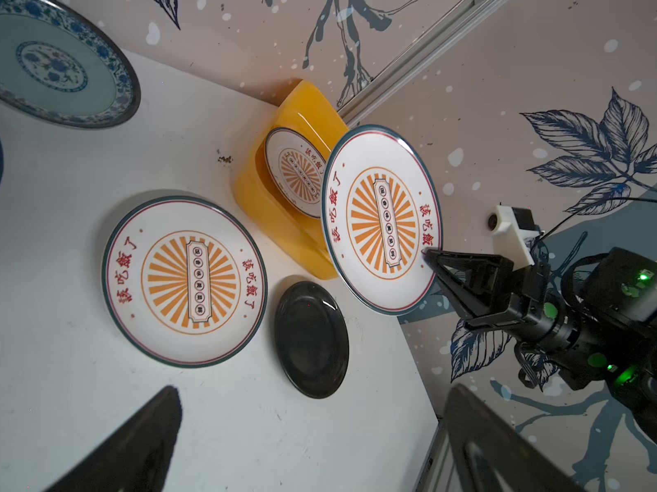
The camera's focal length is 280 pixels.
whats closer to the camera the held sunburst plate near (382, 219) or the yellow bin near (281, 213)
The held sunburst plate, it seems.

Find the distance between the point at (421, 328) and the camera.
Roughly 683 mm from the viewpoint.

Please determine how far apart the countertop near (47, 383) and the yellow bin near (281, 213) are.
It comes to 259 mm.

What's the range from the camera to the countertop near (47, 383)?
About 194 mm from the camera.

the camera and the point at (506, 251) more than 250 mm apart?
Yes

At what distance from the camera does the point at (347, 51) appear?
Looks like 538 mm.

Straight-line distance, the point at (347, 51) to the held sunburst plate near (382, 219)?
Estimated: 414 mm.

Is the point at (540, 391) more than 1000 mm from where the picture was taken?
No

